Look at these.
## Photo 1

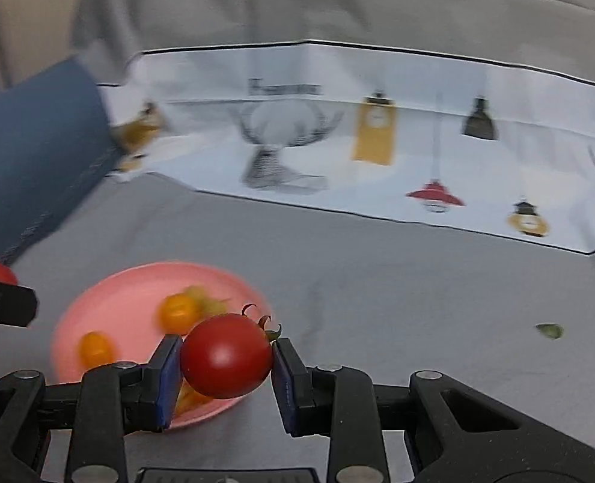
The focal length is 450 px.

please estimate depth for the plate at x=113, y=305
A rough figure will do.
approximately 42 cm
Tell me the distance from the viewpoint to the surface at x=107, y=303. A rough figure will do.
approximately 42 cm
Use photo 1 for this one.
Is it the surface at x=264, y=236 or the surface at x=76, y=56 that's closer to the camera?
the surface at x=264, y=236
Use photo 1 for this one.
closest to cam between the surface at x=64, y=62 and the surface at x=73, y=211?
the surface at x=73, y=211
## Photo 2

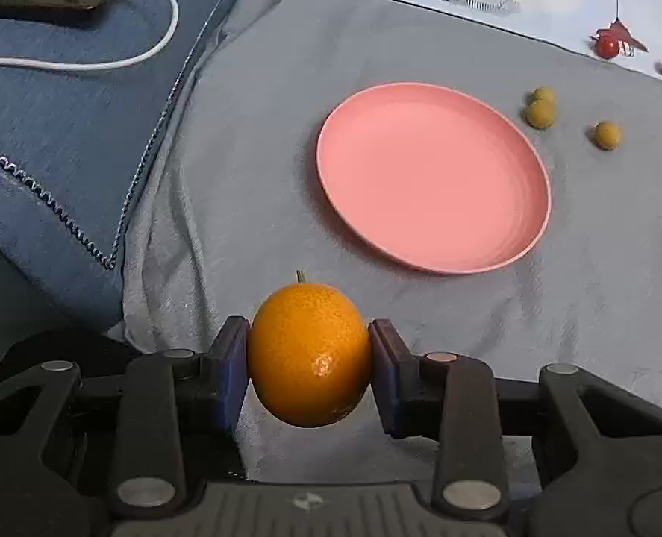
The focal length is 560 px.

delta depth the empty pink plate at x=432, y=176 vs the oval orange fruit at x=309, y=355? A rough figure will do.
approximately 33 cm
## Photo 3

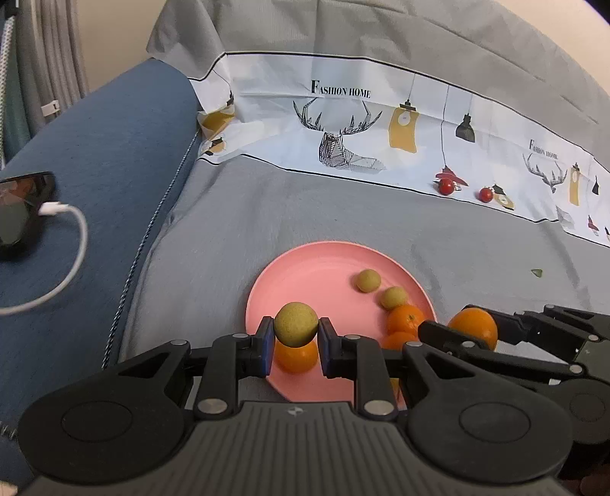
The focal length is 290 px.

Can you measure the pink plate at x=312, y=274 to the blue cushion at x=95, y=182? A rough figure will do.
approximately 24 cm
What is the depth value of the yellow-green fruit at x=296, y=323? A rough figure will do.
approximately 14 cm
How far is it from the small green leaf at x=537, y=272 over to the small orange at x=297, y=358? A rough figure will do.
approximately 45 cm
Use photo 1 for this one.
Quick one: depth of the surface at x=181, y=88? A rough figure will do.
approximately 70 cm
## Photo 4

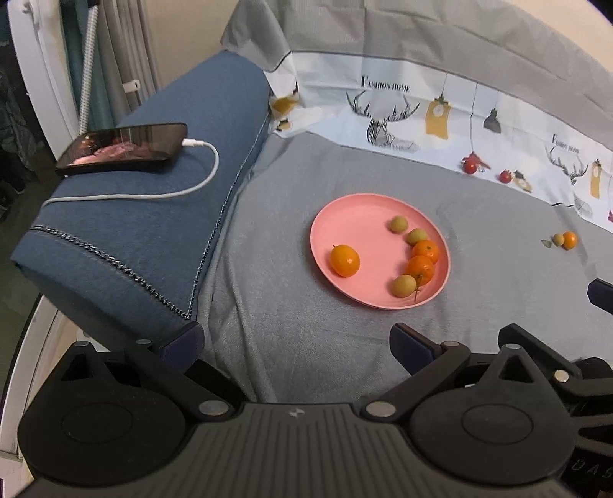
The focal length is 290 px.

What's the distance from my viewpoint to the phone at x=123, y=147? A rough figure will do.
approximately 25 cm
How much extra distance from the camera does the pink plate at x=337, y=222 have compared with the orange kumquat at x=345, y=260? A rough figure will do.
approximately 7 cm
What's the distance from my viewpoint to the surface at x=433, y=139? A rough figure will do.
approximately 59 cm
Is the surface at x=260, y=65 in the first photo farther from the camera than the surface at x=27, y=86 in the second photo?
yes
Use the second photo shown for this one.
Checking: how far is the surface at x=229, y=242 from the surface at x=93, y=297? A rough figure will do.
approximately 12 cm
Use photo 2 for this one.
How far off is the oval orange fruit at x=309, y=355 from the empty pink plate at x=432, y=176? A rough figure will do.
approximately 35 cm
